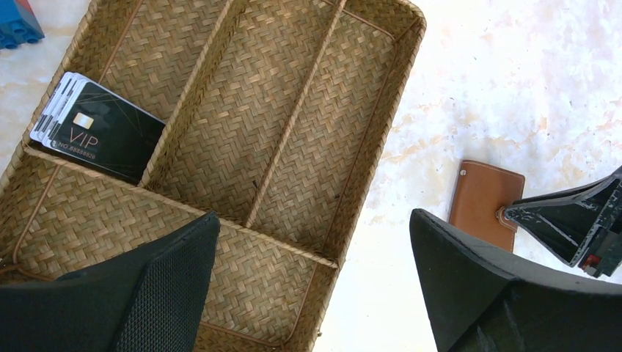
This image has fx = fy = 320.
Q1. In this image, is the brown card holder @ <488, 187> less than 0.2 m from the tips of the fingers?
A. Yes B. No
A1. B

